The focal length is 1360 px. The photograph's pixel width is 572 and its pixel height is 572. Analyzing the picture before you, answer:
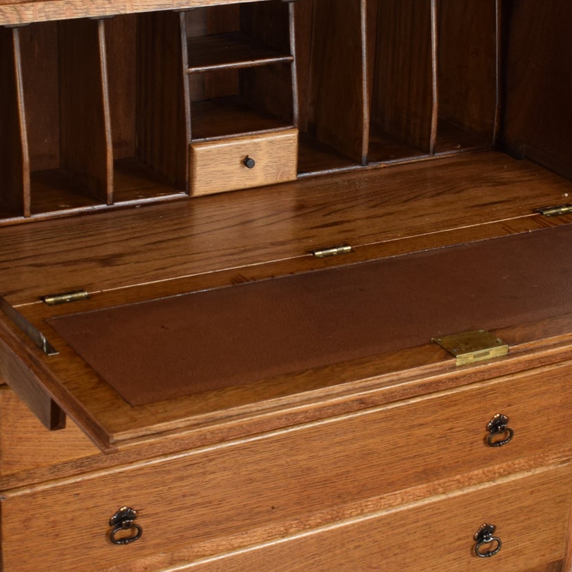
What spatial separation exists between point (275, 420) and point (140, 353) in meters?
0.33

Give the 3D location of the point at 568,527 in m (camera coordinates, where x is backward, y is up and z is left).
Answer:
(-2.32, -0.42, -0.49)

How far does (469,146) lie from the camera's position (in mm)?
2306

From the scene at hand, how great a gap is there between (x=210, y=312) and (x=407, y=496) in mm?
530

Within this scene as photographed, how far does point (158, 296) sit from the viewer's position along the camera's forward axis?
1769mm

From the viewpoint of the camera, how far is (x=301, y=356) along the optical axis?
5.38 feet

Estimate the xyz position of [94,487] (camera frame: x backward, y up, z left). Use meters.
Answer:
(-1.83, -0.27, 0.26)

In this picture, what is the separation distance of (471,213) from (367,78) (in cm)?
27

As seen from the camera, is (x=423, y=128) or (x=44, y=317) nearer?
(x=44, y=317)

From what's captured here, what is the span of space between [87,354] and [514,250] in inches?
26.6

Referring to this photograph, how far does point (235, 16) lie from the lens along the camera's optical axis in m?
2.15

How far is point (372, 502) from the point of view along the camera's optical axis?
204 cm

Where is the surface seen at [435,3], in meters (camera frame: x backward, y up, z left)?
(-2.17, 0.44, -0.24)

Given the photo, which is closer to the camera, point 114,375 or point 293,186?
point 114,375

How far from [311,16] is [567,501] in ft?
3.00

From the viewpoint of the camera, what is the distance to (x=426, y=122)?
2.23m

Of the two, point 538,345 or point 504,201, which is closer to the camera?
point 538,345

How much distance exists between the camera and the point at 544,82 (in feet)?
7.22

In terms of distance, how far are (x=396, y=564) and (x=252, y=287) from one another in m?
0.59

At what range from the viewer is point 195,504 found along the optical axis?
189 centimetres

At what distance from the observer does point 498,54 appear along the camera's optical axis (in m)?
2.27
